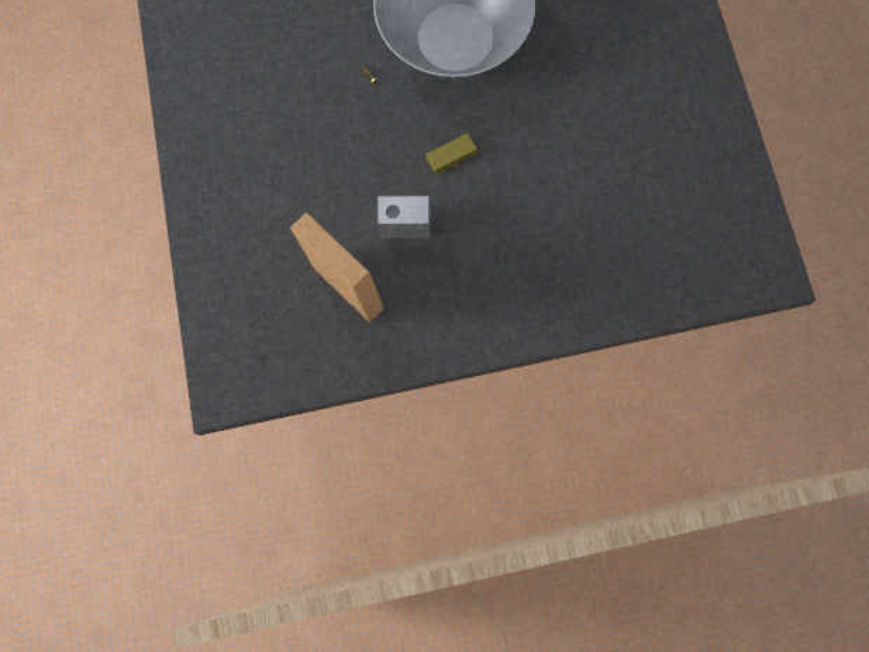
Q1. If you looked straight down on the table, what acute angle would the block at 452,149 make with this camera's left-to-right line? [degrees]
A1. 28

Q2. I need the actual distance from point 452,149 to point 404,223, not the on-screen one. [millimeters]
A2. 138

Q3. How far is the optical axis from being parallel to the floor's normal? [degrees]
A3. 13

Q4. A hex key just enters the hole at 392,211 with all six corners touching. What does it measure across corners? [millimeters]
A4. 18

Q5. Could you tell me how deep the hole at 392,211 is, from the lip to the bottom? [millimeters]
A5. 16

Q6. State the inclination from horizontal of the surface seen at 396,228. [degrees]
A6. 88

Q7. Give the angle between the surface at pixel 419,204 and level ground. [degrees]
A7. 0

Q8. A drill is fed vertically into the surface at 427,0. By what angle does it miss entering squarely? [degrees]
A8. 54

